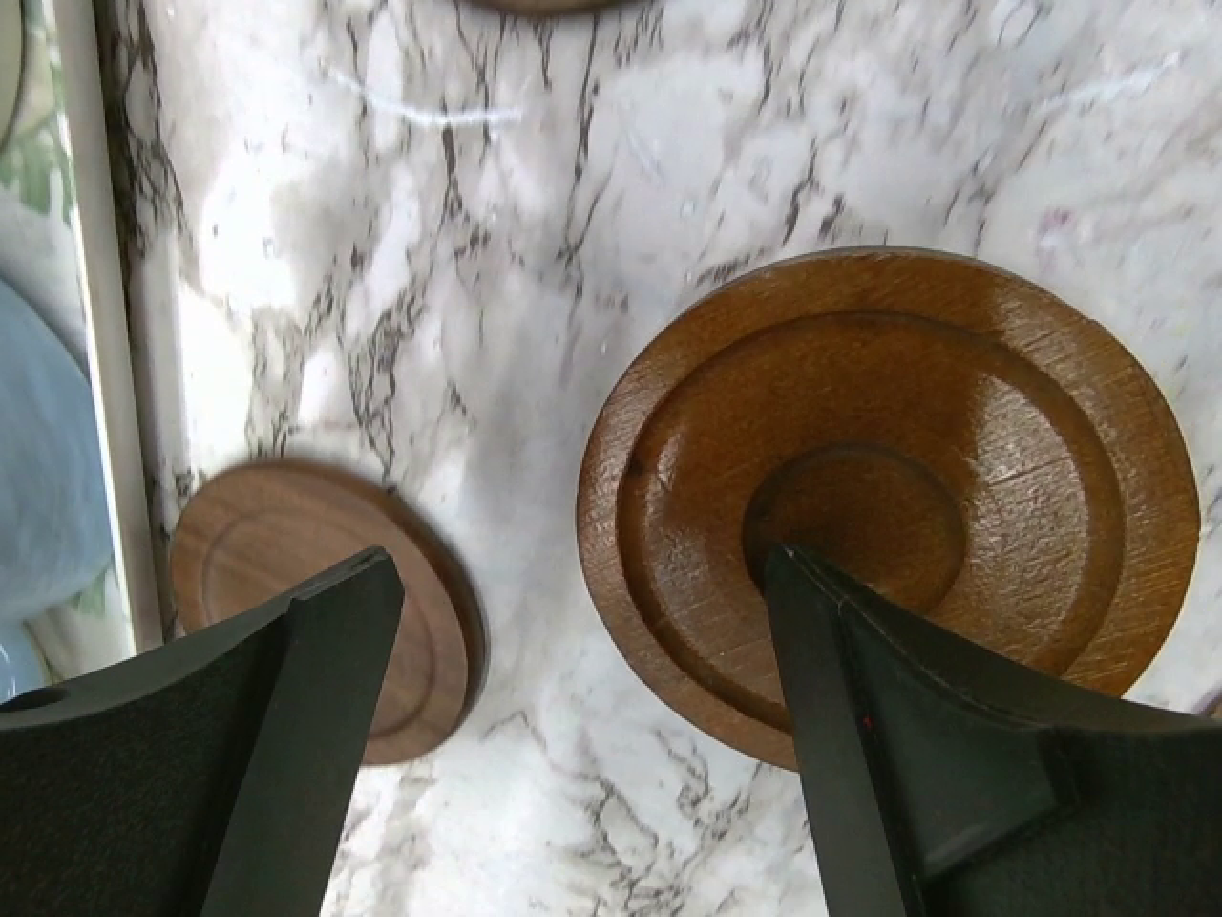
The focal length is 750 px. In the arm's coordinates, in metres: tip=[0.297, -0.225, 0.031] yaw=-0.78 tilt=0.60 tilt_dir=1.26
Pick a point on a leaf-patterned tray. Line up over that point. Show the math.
Leaf-patterned tray: at (105, 383)
Where the gripper would land: (595, 543)
Gap right in the image: about -0.121 m
Gap up in the image: about 0.028 m
Image right, in the arm's axes = (cos(yaw), sin(yaw)) = (cos(-0.78), sin(-0.78)) = (0.711, -0.703)
Image up, in the arm's axes = (-sin(yaw), cos(yaw)) = (0.703, 0.711)
Move = gap right * image right + gap up * image up = -0.121 * (0.711, -0.703) + 0.028 * (0.703, 0.711) = (-0.066, 0.105) m
Goal = tip + move = (0.297, -0.225) + (-0.066, 0.105) = (0.231, -0.120) m
Distance to move = sqrt((-0.066)^2 + 0.105^2) = 0.124 m
Already lined up (within 0.02 m)? 0.124 >= 0.02, so no
